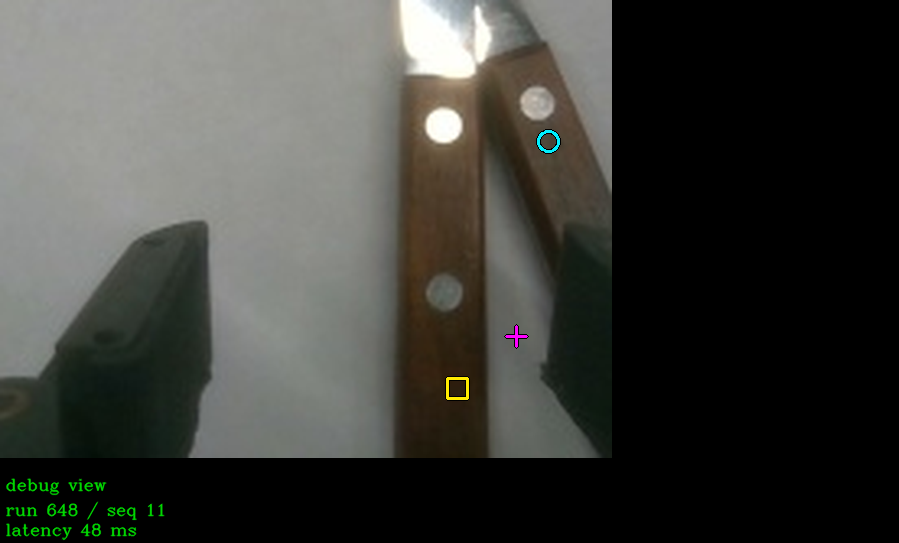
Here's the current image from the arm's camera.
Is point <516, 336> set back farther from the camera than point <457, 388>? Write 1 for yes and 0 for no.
1
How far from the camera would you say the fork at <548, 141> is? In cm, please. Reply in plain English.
Approximately 12.2 cm.
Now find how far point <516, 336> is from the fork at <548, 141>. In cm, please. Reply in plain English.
Approximately 3.5 cm.
